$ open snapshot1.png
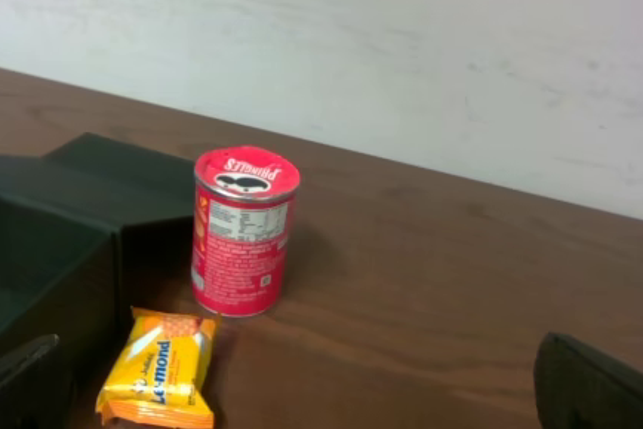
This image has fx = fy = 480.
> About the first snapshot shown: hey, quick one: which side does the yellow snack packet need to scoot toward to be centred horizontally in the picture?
right
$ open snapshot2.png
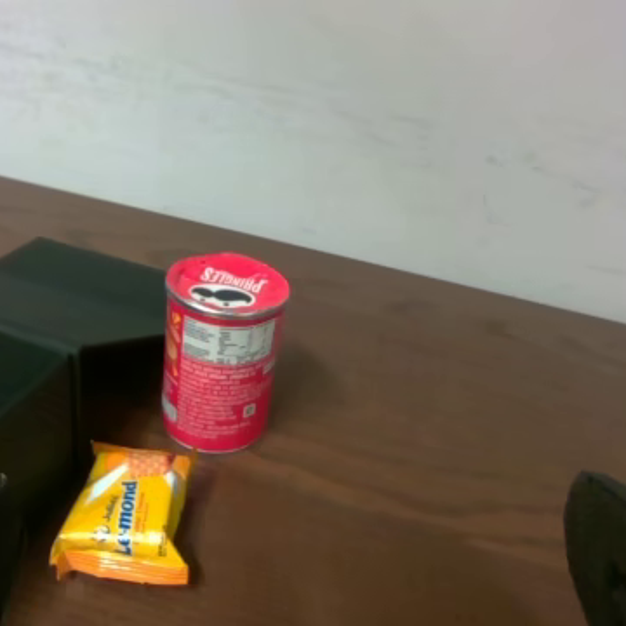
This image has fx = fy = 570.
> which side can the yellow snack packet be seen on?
left
